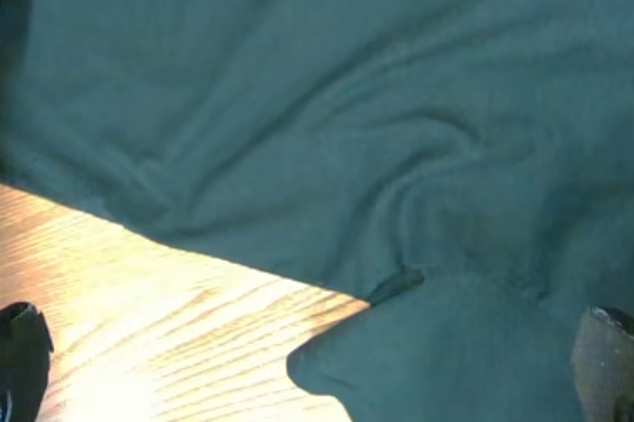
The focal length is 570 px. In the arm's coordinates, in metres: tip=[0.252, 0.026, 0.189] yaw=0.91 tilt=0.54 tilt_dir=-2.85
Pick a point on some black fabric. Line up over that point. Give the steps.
Black fabric: pixel (438, 61)
Spot straight below the gripper: (496, 156)
Error right in the image ≈ -0.029 m
Error up in the image ≈ 0.046 m
Image right, in the arm's axes = (cos(yaw), sin(yaw)) = (cos(0.91), sin(0.91)) = (0.614, 0.790)
Image up, in the arm's axes = (-sin(yaw), cos(yaw)) = (-0.790, 0.614)
Move = error right × image right + error up × image up = -0.029 × (0.614, 0.790) + 0.046 × (-0.790, 0.614) = (-0.054, 0.005) m
Goal = tip + move = (0.252, 0.026) + (-0.054, 0.005) = (0.198, 0.031) m
Length of the move = √((-0.054)² + 0.005²) = 0.054 m
Already lined up (within 0.02 m)? 0.054 ≥ 0.02, so no
